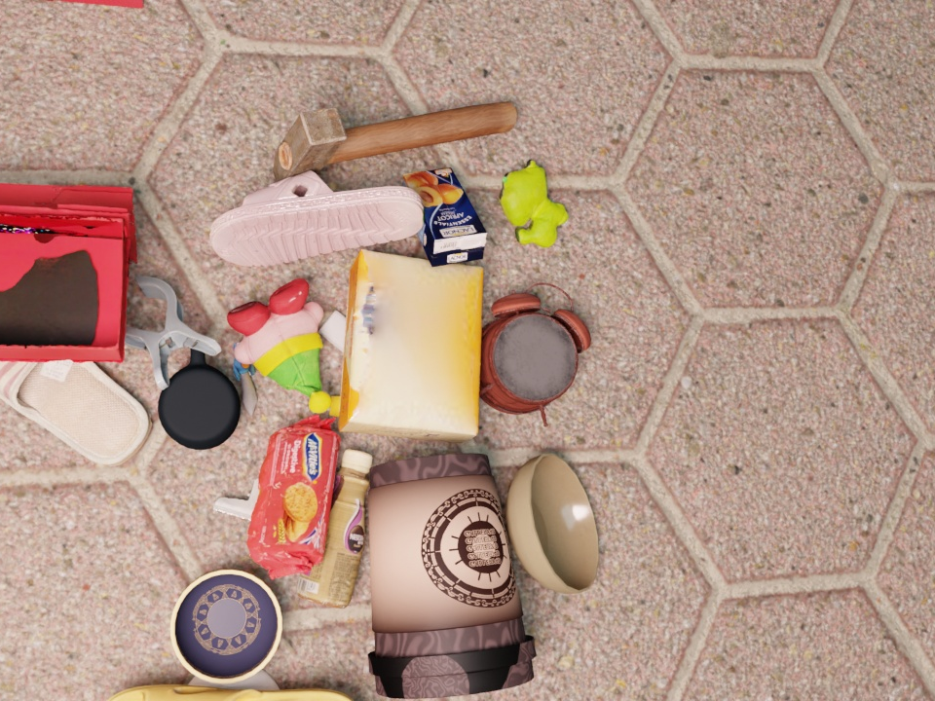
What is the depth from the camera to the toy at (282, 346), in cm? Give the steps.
Opposite edges: (229, 312), (336, 414)
True span across the view: about 16.0 cm
Apparent span = sqrt((336 - 229)^2 + (414 - 312)^2) = 148 px
Focal length: about 890 px
Depth = focal length * true span / apparent span = 890 * 16.0 / 148 = 96.2 cm
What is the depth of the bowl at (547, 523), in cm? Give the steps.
Opposite edges: (539, 455), (575, 593)
True span across the view: about 15.7 cm
Apparent span = sqrt((575 - 539)^2 + (593 - 455)^2) = 143 px
Depth = focal length * true span / apparent span = 890 * 15.7 / 143 = 97.7 cm
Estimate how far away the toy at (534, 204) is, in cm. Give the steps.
Opposite edges: (512, 171), (552, 245)
True span across the view: about 10.0 cm
Apparent span = sqrt((552 - 512)^2 + (245 - 171)^2) = 84 px
Depth = focal length * true span / apparent span = 890 * 10.0 / 84 = 106.0 cm
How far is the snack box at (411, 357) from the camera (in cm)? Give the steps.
Opposite edges: (407, 256), (407, 437)
True span across the view: about 20.0 cm
Apparent span = 437 - 256 = 181 px
Depth = focal length * true span / apparent span = 890 * 20.0 / 181 = 98.3 cm
